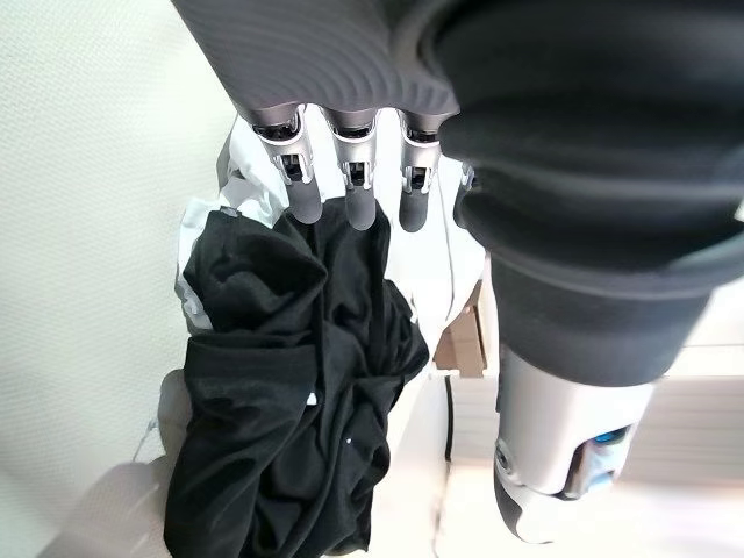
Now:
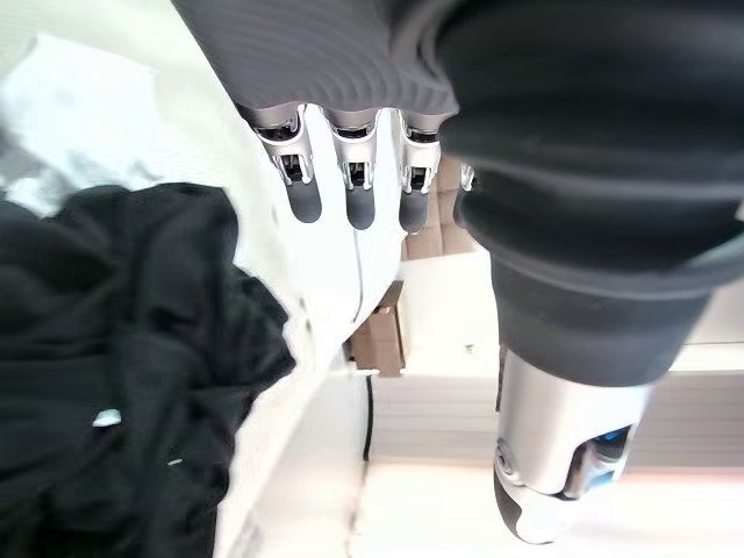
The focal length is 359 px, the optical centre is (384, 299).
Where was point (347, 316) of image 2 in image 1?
[443, 315]
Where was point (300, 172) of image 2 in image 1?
on the gripper
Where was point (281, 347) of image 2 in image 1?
[420, 340]
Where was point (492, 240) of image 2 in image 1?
on the gripper
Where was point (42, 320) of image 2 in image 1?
[272, 315]
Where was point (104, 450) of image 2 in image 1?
[308, 426]
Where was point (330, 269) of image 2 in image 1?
[432, 269]
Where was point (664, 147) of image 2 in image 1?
on the gripper
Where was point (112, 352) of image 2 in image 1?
[316, 343]
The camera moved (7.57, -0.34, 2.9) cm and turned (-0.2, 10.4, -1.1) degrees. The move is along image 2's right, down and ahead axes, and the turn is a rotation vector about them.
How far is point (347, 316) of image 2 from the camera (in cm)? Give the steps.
Same point in image 1: (443, 315)
Lens distortion: small
Without the rotation = (443, 315) rotated by (0.2, -10.4, 1.1) degrees = (377, 314)
Parallax in x = 377 − 347 = 30 px
Pixels from centre = 377 − 384 = -7 px
Depth = (focal length × move right − pixels from centre × move ahead) ÷ parallax = (359 × 7.57 − (-7) × 2.9) ÷ 30 = (2717.63 − (-20.3)) ÷ 30 = 2737.93 ÷ 30 = 91.3 cm
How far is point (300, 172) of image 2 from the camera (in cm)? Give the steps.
Same point in image 1: it moves with the camera, so can't triangulate
Depth by eye ≈ 15.1 cm
